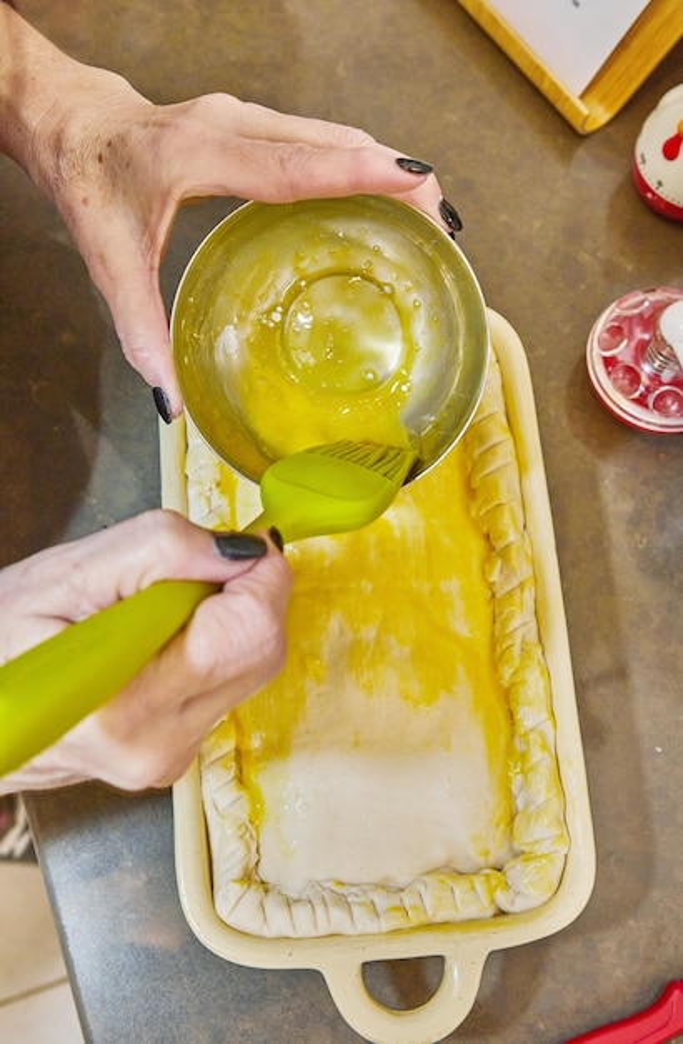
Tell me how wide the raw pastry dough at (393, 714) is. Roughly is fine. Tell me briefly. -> Looks like 14 centimeters.
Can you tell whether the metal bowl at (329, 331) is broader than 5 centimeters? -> Yes
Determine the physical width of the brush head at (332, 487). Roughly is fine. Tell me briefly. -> Something like 3 centimeters.
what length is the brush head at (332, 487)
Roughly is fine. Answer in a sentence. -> It's 7 centimeters long.
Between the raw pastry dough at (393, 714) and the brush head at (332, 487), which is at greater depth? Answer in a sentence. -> The raw pastry dough lies farther out.
